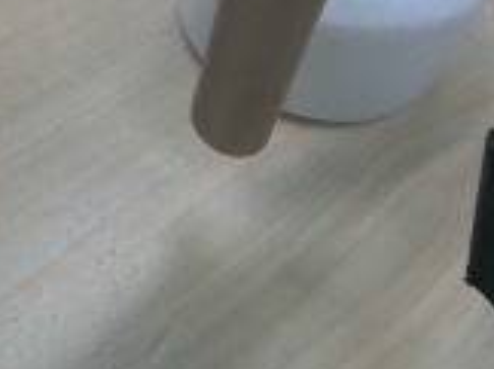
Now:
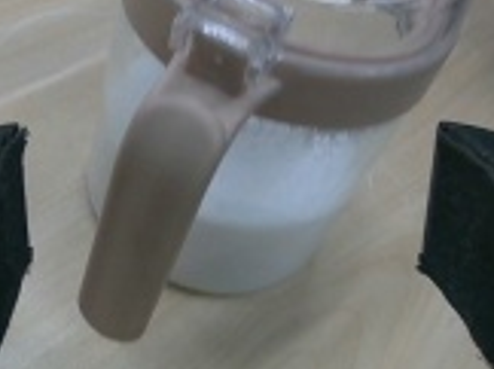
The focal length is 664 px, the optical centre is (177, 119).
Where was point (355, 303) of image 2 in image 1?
[486, 132]
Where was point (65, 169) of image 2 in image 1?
[154, 7]
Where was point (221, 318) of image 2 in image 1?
[338, 149]
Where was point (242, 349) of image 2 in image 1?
[365, 178]
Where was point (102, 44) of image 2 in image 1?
out of view
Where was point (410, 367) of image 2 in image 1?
out of view
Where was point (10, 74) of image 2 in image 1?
out of view
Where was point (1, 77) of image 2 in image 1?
out of view
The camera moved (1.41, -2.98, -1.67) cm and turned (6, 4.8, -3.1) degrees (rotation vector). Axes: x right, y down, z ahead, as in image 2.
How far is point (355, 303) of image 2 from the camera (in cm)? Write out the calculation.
In image 1: (486, 132)
Lens distortion: small
Without the rotation = (486, 132) rotated by (-6, -4.8, 3.1) degrees = (420, 215)
Disparity in y = 215 - 303 = -88 px
Pixels from centre = 215 - 119 = 96 px
Depth = (focal length * move down - pixels from centre * move ahead) / disparity = (664 * (-2.98) - 96 * (-1.67)) / (-88) = (-1978.72 - (-160.32)) / (-88) = -1818.4 / (-88) = 20.7 cm
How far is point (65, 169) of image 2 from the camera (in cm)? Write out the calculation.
In image 1: (154, 7)
Lens distortion: small
Without the rotation = (154, 7) rotated by (-6, -4.8, 3.1) degrees = (103, 75)
Disparity in y = 75 - 169 = -94 px
Pixels from centre = 75 - 119 = -44 px
Depth = (focal length * move down - pixels from centre * move ahead) / disparity = (664 * (-2.98) - (-44) * (-1.67)) / (-94) = (-1978.72 - 73.48) / (-94) = -2052.2 / (-94) = 21.8 cm
